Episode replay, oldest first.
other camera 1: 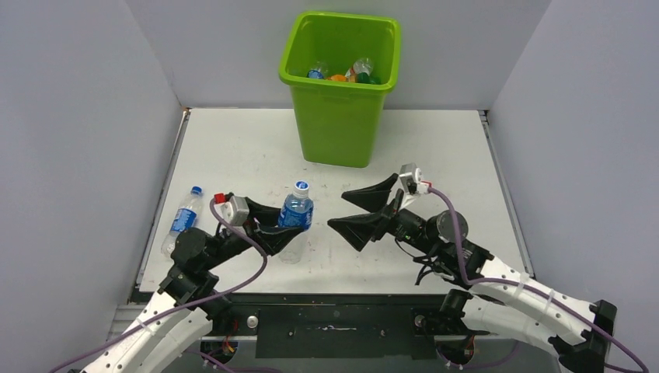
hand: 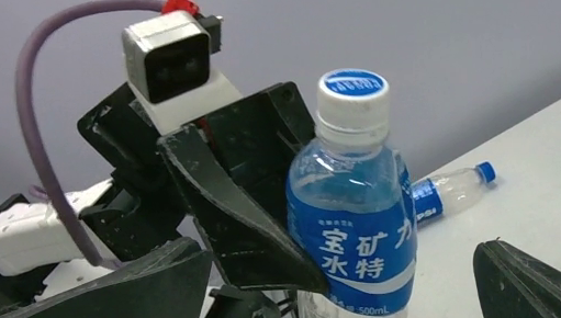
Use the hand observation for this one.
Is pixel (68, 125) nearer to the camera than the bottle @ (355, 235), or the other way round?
bottle @ (355, 235)

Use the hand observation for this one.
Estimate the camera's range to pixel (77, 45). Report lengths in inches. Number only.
26.3

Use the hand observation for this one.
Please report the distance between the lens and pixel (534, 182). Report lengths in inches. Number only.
25.3

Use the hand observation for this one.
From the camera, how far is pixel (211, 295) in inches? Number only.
20.8

